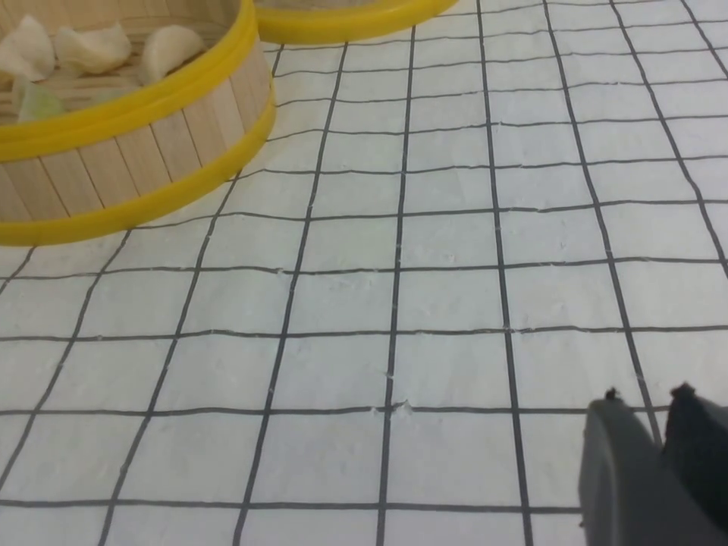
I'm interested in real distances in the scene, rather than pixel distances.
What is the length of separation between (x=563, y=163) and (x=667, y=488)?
313 mm

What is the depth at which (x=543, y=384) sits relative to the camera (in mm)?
270

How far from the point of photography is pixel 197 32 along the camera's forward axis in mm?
481

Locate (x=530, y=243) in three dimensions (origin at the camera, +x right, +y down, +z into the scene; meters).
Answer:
(0.081, -0.015, 0.334)

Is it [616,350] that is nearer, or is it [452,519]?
[452,519]

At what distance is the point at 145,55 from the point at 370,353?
0.26 meters

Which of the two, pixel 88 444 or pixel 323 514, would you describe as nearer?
pixel 323 514

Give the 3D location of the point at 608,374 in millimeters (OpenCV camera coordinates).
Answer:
(97, 40, 271)

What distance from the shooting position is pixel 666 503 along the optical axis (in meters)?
0.08

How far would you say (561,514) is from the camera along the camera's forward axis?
0.23 metres

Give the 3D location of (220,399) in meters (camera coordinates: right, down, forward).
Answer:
(-0.059, 0.052, 0.285)

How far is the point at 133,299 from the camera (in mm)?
336

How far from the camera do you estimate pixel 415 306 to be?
31.1 cm

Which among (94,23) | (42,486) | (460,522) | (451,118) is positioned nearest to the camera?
(460,522)

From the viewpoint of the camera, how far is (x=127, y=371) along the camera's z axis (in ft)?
0.99

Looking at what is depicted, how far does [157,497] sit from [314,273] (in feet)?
0.42

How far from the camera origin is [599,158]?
0.38 meters

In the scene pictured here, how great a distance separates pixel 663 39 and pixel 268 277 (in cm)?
32.7

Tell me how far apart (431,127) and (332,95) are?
0.08 m

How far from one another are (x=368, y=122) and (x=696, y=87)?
20.1 cm

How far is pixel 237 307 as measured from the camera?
32.3cm

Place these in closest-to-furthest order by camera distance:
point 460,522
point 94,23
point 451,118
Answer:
1. point 460,522
2. point 451,118
3. point 94,23

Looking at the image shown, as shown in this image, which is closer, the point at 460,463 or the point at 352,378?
the point at 460,463
